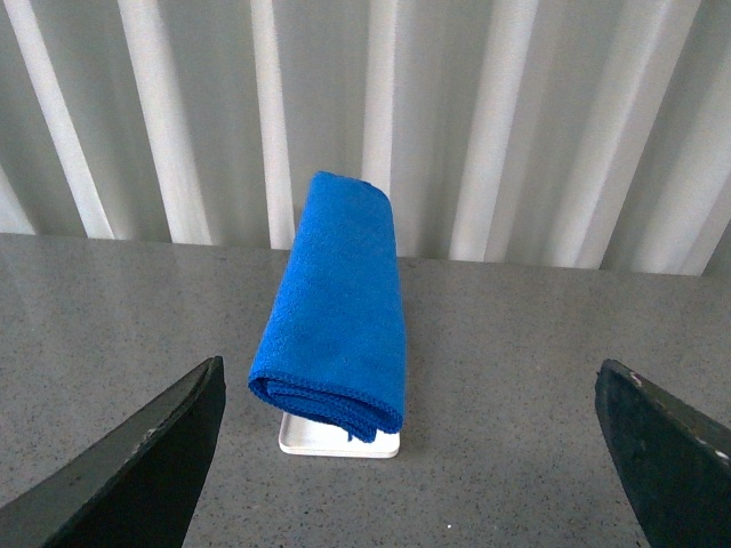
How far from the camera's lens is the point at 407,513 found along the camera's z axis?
0.352m

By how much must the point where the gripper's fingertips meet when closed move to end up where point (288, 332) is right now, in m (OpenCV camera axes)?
(-0.062, 0.014, 0.212)

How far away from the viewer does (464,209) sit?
670 mm

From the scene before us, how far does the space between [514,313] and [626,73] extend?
33.0 centimetres

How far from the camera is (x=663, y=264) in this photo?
2.314 feet

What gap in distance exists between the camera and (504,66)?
55.3 cm

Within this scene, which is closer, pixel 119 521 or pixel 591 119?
pixel 119 521

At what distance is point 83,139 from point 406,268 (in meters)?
0.491

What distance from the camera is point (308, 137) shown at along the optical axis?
628 mm

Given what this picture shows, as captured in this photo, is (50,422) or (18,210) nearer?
(50,422)

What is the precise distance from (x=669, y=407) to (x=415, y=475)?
0.331 meters

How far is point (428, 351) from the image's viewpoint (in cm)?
52.4

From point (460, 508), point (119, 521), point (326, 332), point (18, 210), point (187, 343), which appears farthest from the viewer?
point (18, 210)

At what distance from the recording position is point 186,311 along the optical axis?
571 millimetres

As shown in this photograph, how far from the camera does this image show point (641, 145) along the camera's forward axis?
24.25 inches

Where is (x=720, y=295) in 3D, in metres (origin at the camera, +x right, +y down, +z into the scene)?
(0.523, 0.021, 0.666)

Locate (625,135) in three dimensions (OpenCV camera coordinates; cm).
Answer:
(34.3, -19.2, 59.6)

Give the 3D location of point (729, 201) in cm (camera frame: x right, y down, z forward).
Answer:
(51.6, -11.2, 64.0)

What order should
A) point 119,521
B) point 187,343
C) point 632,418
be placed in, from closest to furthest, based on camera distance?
1. point 119,521
2. point 632,418
3. point 187,343

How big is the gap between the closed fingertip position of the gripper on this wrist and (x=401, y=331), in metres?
0.241

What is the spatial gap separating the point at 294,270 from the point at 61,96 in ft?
1.522

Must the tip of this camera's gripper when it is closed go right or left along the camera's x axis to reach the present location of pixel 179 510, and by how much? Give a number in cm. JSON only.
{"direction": "left", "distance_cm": 4.2}

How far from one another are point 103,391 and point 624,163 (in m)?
0.696

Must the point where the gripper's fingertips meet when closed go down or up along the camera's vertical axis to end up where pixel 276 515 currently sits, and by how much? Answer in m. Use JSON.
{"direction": "down", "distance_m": 0.157}

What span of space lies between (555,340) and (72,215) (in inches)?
29.52

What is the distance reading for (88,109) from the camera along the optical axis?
620 millimetres

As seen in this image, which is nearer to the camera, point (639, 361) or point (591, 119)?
point (639, 361)
